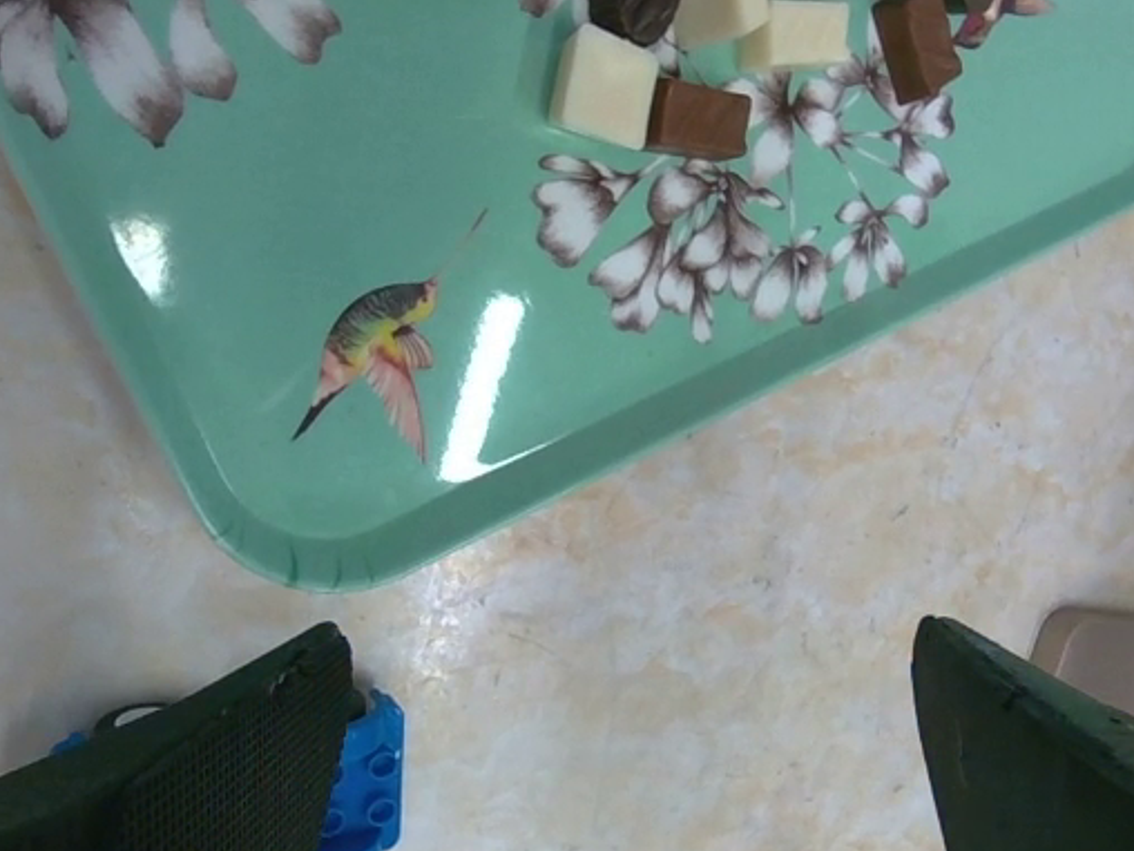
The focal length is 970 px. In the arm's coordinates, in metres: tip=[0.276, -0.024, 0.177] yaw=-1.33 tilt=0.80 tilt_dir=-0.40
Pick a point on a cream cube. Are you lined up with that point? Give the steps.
Cream cube: pixel (599, 94)
Spot straight below the gripper: (346, 467)
Offset right in the picture ≈ 0.072 m
Offset up in the picture ≈ 0.103 m
Picture right, in the arm's axes = (cos(yaw), sin(yaw)) = (cos(-1.33), sin(-1.33)) = (0.238, -0.971)
Picture up, in the arm's axes = (-sin(yaw), cos(yaw)) = (0.971, 0.238)
Move = offset right × picture right + offset up × picture up = 0.072 × (0.238, -0.971) + 0.103 × (0.971, 0.238) = (0.117, -0.045) m
New position = tip + move = (0.276, -0.024) + (0.117, -0.045) = (0.393, -0.069) m
Distance to move = √(0.117² + (-0.045)²) = 0.125 m
Lined up (within 0.02 m)? 0.125 ≥ 0.02, so no
